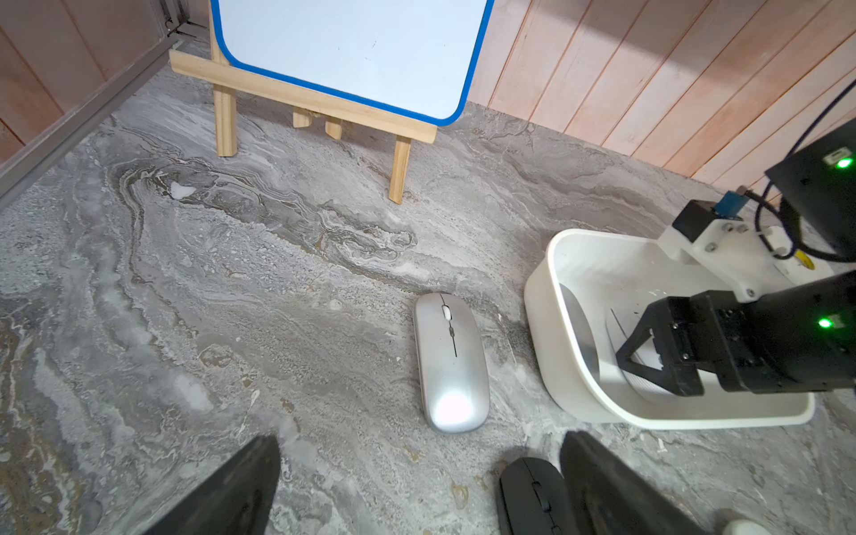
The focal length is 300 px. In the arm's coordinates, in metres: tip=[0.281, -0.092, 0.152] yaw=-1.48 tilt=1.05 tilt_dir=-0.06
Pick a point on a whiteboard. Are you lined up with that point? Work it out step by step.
Whiteboard: at (390, 54)
Going straight down, the gripper lands at: (372, 462)
Offset right in the picture ≈ -0.021 m (measured parallel to the ground, though from here the point appears right of the landing spot)
Offset up in the picture ≈ 0.266 m
Picture right, in the arm's axes = (cos(yaw), sin(yaw)) = (cos(-1.48), sin(-1.48)) = (0.091, -0.996)
Picture up, in the arm's axes = (-sin(yaw), cos(yaw)) = (0.996, 0.091)
Move = offset right × picture right + offset up × picture up = -0.021 × (0.091, -0.996) + 0.266 × (0.996, 0.091) = (0.263, 0.045) m
New position = tip + move = (0.281, -0.092) + (0.263, 0.045) = (0.544, -0.047) m
Length of the move = √(0.263² + 0.045²) = 0.267 m
Lined up (within 0.02 m)? 0.267 ≥ 0.02, so no
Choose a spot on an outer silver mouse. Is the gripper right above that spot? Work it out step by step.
Outer silver mouse: at (453, 366)
Going straight down, the gripper lands at: (372, 462)
Offset right in the picture ≈ 0.055 m
Offset up in the picture ≈ 0.058 m
Picture right, in the arm's axes = (cos(yaw), sin(yaw)) = (cos(-1.48), sin(-1.48)) = (0.091, -0.996)
Picture up, in the arm's axes = (-sin(yaw), cos(yaw)) = (0.996, 0.091)
Move = offset right × picture right + offset up × picture up = 0.055 × (0.091, -0.996) + 0.058 × (0.996, 0.091) = (0.063, -0.050) m
New position = tip + move = (0.281, -0.092) + (0.063, -0.050) = (0.344, -0.142) m
Length of the move = √(0.063² + (-0.050)²) = 0.080 m
Lined up (within 0.02 m)? 0.080 ≥ 0.02, so no
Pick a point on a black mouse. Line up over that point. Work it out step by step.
Black mouse: at (533, 502)
Going straight down, the gripper lands at: (372, 462)
Offset right in the picture ≈ 0.107 m
Offset up in the picture ≈ -0.023 m
Picture right, in the arm's axes = (cos(yaw), sin(yaw)) = (cos(-1.48), sin(-1.48)) = (0.091, -0.996)
Picture up, in the arm's axes = (-sin(yaw), cos(yaw)) = (0.996, 0.091)
Move = offset right × picture right + offset up × picture up = 0.107 × (0.091, -0.996) + (-0.023) × (0.996, 0.091) = (-0.013, -0.109) m
New position = tip + move = (0.281, -0.092) + (-0.013, -0.109) = (0.268, -0.201) m
Length of the move = √((-0.013)² + (-0.109)²) = 0.110 m
Lined up before the move (within 0.02 m)? 0.110 ≥ 0.02, so no
